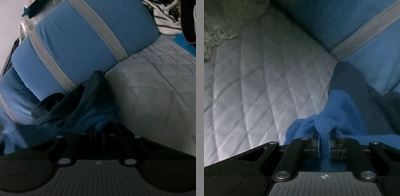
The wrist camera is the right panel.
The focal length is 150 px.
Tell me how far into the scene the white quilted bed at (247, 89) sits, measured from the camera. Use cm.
Estimated at 19.8cm.
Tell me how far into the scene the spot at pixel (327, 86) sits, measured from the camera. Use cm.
The depth is 31.2cm.
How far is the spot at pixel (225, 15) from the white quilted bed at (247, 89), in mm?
Roughly 159mm.
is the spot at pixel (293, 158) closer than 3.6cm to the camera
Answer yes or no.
no
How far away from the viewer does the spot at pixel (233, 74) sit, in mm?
It's 193mm away.
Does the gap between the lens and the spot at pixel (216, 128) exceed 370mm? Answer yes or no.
no
